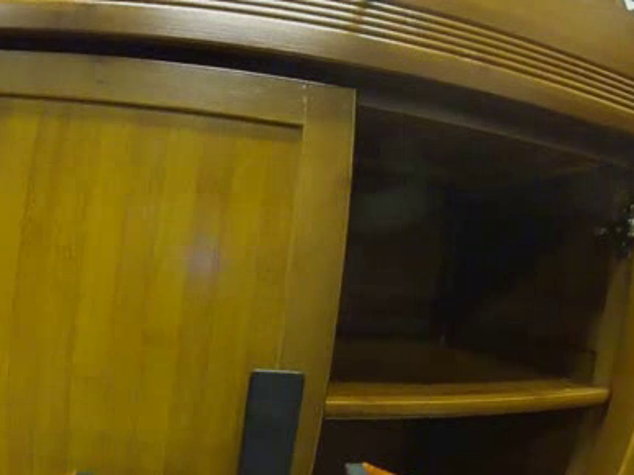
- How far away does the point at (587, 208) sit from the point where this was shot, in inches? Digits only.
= 17.3
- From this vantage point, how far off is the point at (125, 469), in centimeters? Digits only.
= 27.7
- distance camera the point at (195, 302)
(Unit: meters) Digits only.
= 0.291
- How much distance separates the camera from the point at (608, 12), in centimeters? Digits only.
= 37.0
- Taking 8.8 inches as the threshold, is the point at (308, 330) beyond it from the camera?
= yes
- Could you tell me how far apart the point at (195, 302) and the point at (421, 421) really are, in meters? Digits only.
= 0.541
